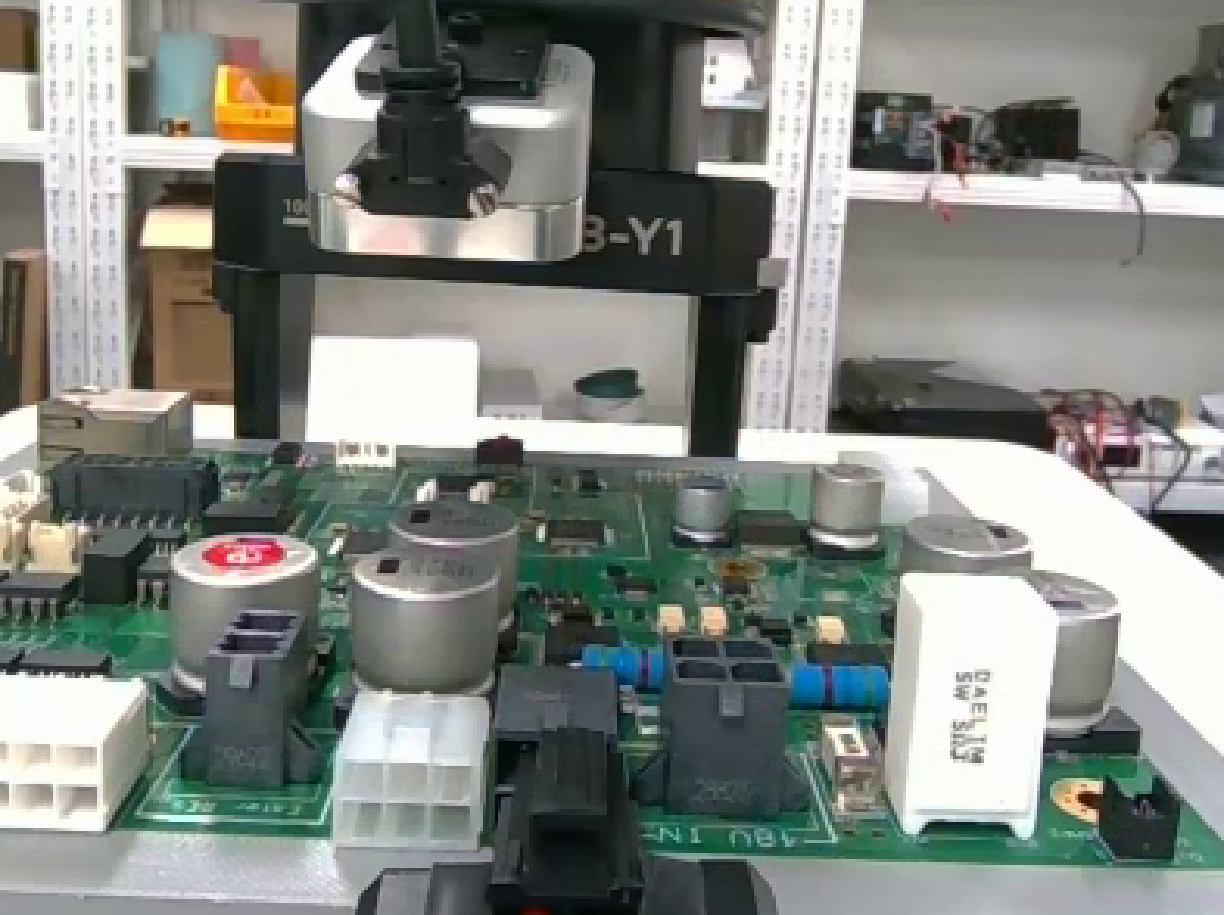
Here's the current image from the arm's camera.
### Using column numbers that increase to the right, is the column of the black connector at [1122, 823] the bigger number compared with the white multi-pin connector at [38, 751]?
Yes.

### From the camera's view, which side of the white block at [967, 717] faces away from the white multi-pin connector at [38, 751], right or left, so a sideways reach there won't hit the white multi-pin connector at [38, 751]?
Right.

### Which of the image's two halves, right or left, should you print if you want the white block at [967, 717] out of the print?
Left.

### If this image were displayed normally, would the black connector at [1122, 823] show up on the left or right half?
Right.

